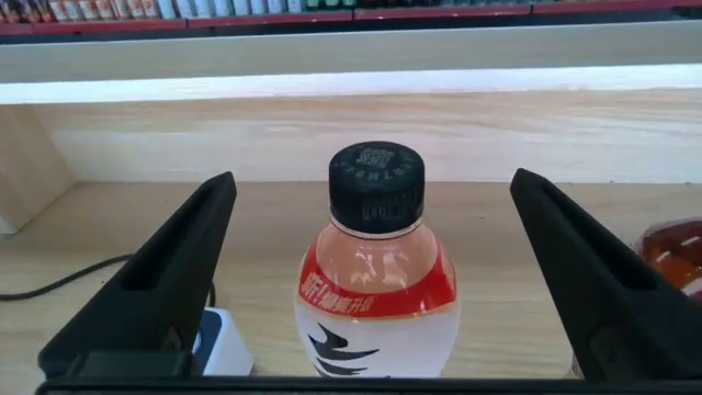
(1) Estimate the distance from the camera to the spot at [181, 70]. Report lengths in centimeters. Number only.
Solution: 28.3
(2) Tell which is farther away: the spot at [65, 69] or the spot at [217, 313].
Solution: spot at [65, 69]
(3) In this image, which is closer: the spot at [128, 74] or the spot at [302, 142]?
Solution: spot at [128, 74]
